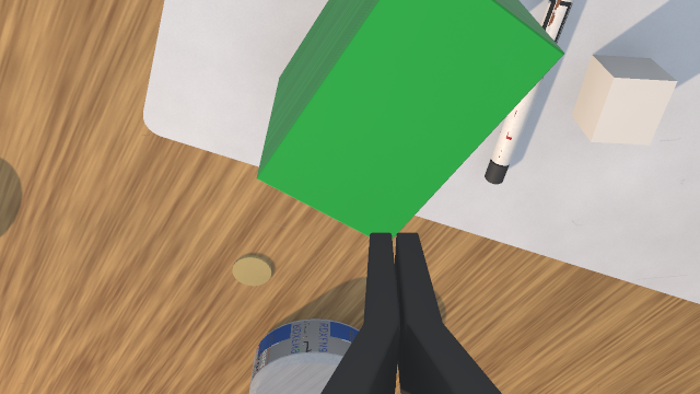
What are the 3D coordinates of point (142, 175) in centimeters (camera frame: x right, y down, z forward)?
(-11.0, -1.1, 29.5)

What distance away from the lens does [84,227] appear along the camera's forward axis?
315mm

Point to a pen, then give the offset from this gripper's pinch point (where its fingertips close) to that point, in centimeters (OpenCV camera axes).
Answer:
[522,112], offset (7.2, -5.7, 13.2)

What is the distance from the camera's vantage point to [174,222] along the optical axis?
31.4 centimetres

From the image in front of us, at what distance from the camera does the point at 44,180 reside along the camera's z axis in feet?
0.971

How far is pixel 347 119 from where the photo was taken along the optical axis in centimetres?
17.9

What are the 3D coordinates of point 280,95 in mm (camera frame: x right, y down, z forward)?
(-29, -42, 232)

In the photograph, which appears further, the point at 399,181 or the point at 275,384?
the point at 275,384

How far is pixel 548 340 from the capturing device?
37.7 cm

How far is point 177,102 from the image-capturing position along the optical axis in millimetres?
269

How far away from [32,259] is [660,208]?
14.34 inches

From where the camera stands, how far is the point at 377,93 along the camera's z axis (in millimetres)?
173

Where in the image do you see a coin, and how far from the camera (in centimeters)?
[252, 270], 33.3 centimeters

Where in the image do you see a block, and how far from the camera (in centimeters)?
(396,102), 17.5 centimeters

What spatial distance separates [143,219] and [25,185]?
6.3 centimetres

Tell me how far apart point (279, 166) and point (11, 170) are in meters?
0.186

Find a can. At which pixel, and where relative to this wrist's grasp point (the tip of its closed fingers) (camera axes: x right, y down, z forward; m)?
(300,357), offset (-0.040, 0.079, 0.203)

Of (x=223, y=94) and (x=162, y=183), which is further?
(x=162, y=183)

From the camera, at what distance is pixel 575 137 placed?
11.14 inches

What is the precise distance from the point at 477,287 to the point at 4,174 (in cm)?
27.6
